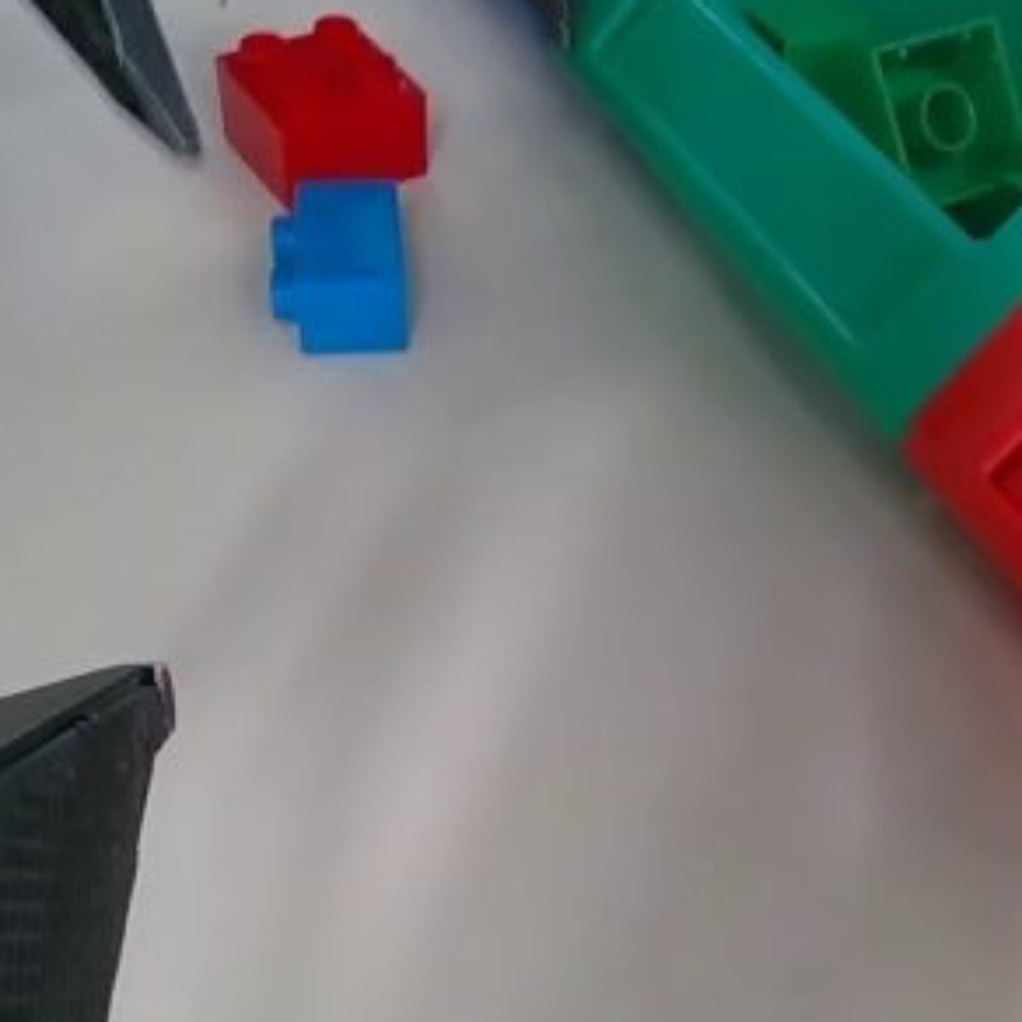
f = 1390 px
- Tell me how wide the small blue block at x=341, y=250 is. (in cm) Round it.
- About 2cm, judging by the image.
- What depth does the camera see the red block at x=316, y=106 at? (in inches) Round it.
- That's 10in.
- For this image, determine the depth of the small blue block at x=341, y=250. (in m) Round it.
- 0.24m or so.
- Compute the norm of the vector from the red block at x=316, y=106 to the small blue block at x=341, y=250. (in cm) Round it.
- Somewhere around 4cm.
